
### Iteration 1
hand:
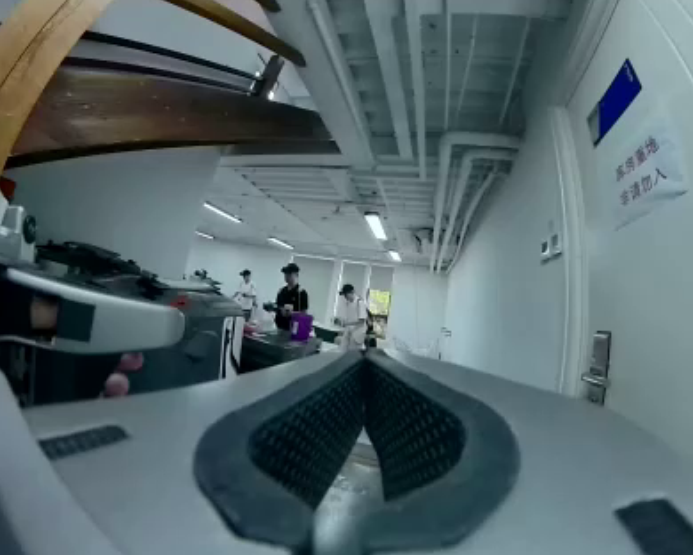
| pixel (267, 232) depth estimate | 434 centimeters |
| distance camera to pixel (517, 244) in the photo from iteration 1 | 140 centimeters |
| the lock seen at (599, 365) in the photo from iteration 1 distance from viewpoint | 57 centimeters |

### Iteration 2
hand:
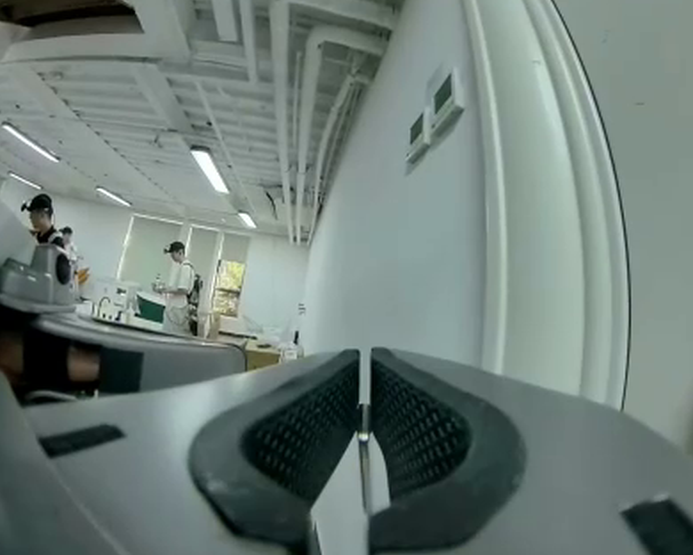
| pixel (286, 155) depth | 203 centimeters |
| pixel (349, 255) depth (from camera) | 108 centimeters |
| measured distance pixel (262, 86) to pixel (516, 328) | 208 centimeters |
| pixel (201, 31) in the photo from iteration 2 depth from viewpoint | 102 centimeters |
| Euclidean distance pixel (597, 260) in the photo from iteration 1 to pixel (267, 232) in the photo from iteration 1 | 432 centimeters |
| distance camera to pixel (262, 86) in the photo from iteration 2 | 156 centimeters |
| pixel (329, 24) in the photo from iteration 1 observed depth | 95 centimeters |
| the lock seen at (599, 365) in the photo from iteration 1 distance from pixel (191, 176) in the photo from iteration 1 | 288 centimeters |
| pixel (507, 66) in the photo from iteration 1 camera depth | 105 centimeters |
